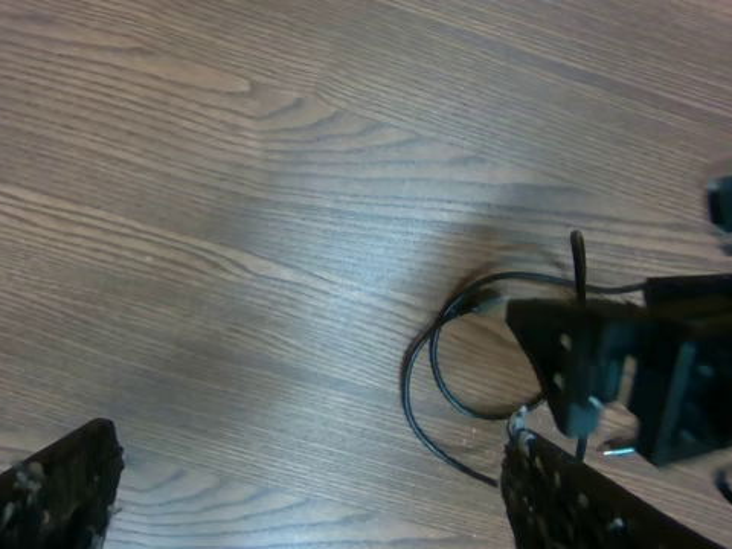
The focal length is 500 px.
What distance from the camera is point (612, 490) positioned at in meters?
0.072

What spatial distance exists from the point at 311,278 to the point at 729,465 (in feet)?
1.220

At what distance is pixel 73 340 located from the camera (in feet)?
1.081

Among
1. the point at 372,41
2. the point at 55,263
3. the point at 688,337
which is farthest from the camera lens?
the point at 372,41

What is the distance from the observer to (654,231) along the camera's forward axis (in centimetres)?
41.9

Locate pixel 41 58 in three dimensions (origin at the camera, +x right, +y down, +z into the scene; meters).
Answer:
(-0.231, -0.154, 0.330)

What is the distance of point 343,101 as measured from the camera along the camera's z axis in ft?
1.220

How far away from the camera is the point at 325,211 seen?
367 millimetres

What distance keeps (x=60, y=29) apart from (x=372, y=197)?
10.06 inches

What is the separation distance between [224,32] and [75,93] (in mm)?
116

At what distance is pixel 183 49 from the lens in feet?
1.147

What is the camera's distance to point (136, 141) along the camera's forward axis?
341 millimetres

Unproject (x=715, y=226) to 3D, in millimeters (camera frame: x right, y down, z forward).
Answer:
(143, -20, 217)

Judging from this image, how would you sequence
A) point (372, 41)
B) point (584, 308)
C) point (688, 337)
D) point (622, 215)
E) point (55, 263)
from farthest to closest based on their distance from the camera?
1. point (622, 215)
2. point (372, 41)
3. point (55, 263)
4. point (584, 308)
5. point (688, 337)

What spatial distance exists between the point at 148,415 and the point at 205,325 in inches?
2.96

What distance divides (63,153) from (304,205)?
175 millimetres

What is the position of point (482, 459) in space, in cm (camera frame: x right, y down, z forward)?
(8.8, 14.1, 38.7)

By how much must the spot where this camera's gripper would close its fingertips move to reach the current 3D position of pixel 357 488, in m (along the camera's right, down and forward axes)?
(0.003, 0.125, 0.273)

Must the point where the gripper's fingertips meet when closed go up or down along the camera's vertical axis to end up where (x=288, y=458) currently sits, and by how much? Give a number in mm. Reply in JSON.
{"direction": "down", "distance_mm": 100}

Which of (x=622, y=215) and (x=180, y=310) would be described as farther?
(x=622, y=215)

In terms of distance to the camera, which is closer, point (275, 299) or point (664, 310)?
point (664, 310)

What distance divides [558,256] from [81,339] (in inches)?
14.25

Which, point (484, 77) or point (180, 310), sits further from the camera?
point (484, 77)

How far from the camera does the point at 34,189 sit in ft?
1.071

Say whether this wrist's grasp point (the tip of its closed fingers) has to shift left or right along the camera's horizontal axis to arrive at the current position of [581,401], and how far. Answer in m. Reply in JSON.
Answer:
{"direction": "right", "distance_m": 0.106}

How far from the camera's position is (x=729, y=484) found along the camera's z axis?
42.7 cm

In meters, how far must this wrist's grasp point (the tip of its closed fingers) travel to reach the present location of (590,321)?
0.163
